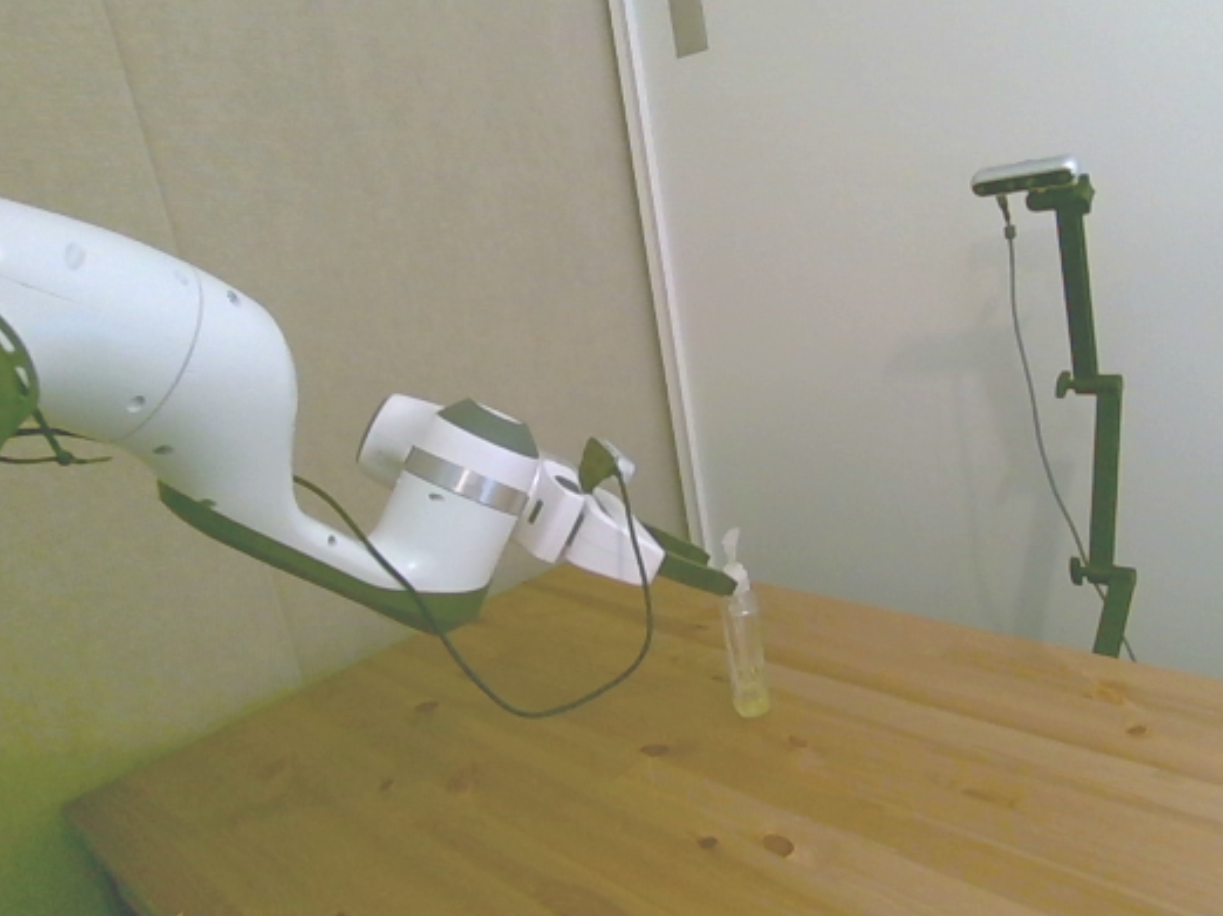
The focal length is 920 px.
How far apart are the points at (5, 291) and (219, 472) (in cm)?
14.4
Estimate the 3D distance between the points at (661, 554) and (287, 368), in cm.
37.3
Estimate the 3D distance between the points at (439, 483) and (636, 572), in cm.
18.4
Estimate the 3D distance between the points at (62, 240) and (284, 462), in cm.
16.9
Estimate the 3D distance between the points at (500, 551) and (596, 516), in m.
0.087
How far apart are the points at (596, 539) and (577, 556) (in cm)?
2.1
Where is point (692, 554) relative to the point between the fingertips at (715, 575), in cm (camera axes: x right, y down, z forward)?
-2.4, -1.8, 2.5
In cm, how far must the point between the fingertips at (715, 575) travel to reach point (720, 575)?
4.8
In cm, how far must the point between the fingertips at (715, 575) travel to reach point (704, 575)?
5.7
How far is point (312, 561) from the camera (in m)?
0.608
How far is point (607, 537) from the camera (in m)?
0.767
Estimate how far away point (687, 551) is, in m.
0.935
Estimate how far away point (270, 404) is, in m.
0.538
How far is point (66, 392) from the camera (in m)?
0.459
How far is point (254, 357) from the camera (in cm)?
52.3
